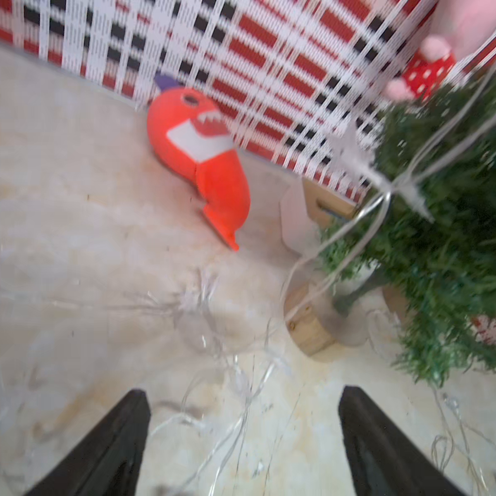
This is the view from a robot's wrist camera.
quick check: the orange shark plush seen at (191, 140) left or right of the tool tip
left
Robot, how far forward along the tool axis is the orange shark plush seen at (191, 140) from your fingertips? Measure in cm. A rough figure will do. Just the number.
30
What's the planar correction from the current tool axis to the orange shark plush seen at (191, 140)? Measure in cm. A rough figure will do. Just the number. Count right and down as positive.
(-6, -4)
